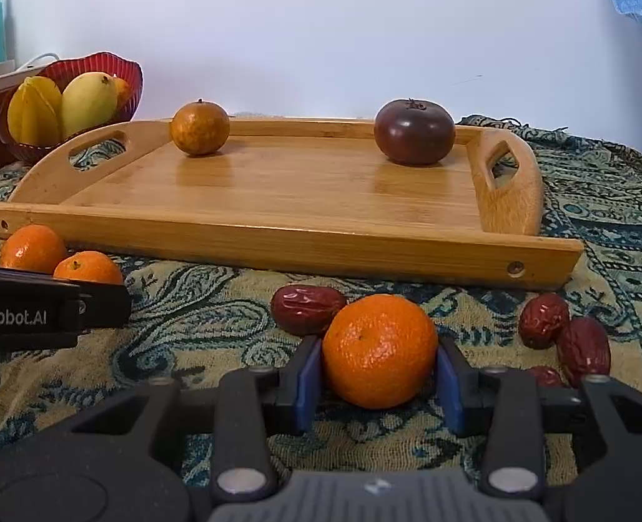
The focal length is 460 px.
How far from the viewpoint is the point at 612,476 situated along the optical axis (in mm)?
51

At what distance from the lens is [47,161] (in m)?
0.317

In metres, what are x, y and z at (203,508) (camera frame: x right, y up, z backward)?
(-0.017, -0.035, -0.057)

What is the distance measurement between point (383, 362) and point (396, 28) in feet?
1.988

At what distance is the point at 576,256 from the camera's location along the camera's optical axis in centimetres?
18.7

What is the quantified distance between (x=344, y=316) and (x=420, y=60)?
23.03 inches

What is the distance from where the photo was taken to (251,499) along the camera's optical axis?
0.190 feet

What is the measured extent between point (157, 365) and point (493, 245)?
15.1cm

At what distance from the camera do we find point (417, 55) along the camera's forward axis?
61.7 cm

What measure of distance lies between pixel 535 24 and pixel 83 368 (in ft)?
2.214

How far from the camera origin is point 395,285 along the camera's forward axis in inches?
8.49

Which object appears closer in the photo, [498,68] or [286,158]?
[286,158]

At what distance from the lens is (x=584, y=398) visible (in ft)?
0.257

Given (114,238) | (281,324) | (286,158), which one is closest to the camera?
(281,324)

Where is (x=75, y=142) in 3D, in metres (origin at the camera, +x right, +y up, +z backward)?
(-0.213, 0.097, -0.351)

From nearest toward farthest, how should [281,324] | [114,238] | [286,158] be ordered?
[281,324], [114,238], [286,158]

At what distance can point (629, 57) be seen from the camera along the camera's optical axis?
1.761 ft

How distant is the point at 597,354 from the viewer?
0.471 ft

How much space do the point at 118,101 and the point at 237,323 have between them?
45.9cm

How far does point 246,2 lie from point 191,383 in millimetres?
636

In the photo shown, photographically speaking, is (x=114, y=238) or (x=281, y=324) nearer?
(x=281, y=324)

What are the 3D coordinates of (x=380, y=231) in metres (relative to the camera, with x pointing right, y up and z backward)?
(0.027, 0.013, -0.207)

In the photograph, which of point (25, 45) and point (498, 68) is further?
point (25, 45)
